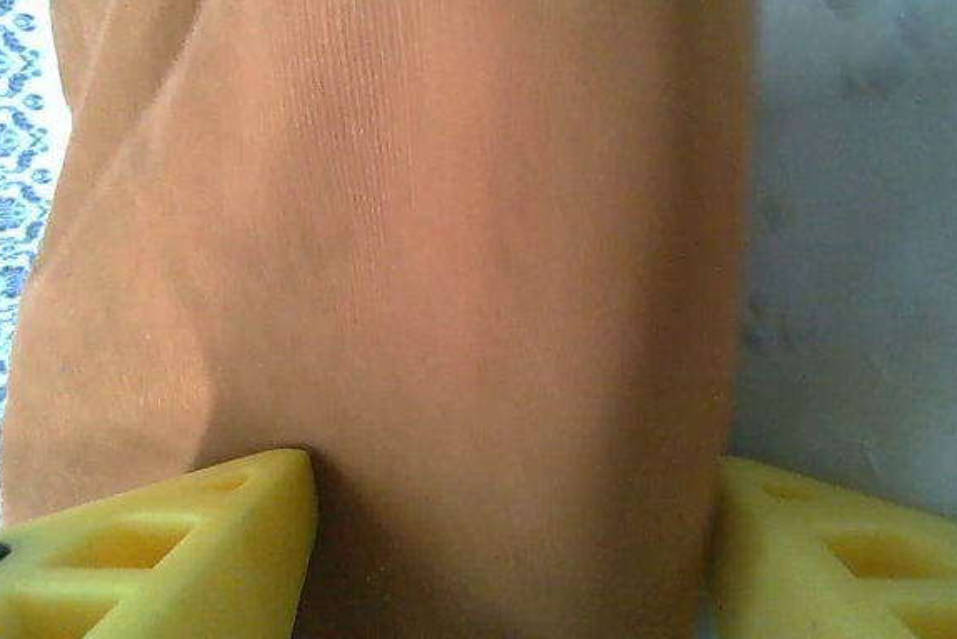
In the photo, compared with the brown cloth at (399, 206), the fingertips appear lower.
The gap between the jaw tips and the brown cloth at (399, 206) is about 42 mm.
